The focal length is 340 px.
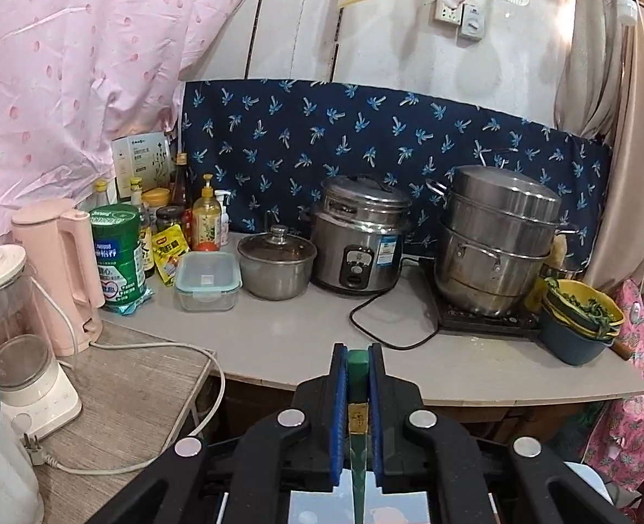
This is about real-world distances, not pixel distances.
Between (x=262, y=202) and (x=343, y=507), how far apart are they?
932mm

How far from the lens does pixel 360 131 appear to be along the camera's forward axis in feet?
3.036

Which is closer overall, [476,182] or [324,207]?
[476,182]

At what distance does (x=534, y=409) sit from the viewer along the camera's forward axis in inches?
27.23

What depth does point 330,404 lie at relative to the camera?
83 millimetres

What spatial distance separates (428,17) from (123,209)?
105.0 cm

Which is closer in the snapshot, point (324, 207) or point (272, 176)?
point (324, 207)

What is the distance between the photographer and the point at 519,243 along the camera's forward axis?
62.6 centimetres

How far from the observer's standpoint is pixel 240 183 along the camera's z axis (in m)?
1.071

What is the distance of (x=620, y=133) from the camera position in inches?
27.90

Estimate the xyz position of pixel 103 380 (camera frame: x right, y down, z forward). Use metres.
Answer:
(-0.354, 0.185, 0.431)

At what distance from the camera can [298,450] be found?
7.0cm

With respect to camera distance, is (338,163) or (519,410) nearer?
(519,410)

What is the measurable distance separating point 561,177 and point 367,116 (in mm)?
663

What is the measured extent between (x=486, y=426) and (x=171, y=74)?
1314mm

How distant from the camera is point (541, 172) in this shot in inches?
35.46

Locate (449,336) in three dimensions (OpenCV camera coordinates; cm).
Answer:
(28.8, 16.9, 71.2)
